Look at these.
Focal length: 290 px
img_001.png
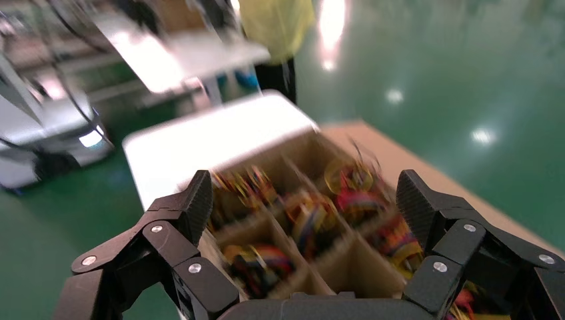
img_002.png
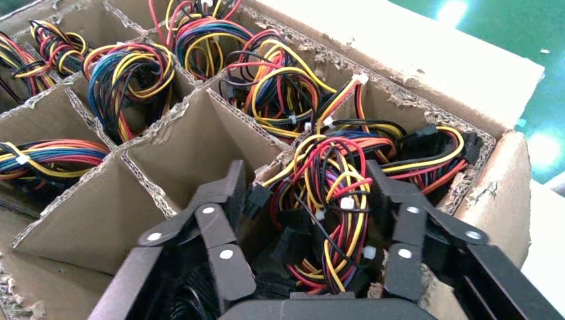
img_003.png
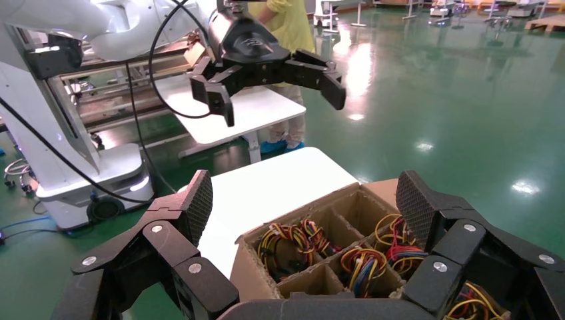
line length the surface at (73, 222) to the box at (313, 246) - 5.2 feet.
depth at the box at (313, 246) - 1.4 feet.
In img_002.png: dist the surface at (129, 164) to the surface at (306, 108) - 0.4 feet.
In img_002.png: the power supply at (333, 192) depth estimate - 0.5 feet.
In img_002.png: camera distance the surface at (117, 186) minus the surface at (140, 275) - 0.4 feet.
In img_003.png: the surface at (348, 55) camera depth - 13.9 feet.
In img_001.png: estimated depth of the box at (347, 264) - 1.3 feet.
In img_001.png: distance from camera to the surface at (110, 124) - 6.0 feet.
